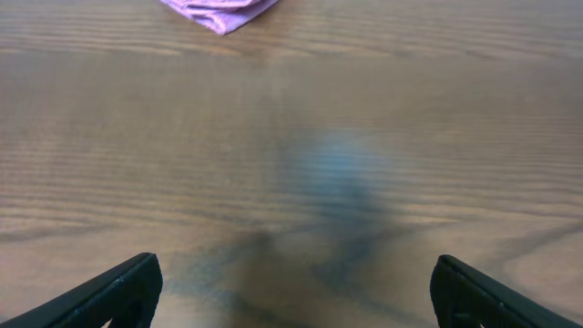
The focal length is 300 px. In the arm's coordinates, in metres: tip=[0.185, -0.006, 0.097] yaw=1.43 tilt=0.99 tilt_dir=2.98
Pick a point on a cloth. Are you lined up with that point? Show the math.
Cloth: at (223, 15)
Going straight down, the gripper lands at: (285, 304)
Gap right in the image ~ -0.072 m
Gap up in the image ~ 0.273 m
Image right, in the arm's axes = (cos(yaw), sin(yaw)) = (cos(1.43), sin(1.43)) = (0.140, 0.990)
Image up, in the arm's axes = (-sin(yaw), cos(yaw)) = (-0.990, 0.140)
Move = gap right * image right + gap up * image up = -0.072 * (0.140, 0.990) + 0.273 * (-0.990, 0.140) = (-0.280, -0.033) m
New position = tip + move = (0.185, -0.006) + (-0.280, -0.033) = (-0.095, -0.039) m
Distance to move = sqrt((-0.280)**2 + (-0.033)**2) = 0.282 m
Lined up (within 0.02 m)? 0.282 >= 0.02, so no
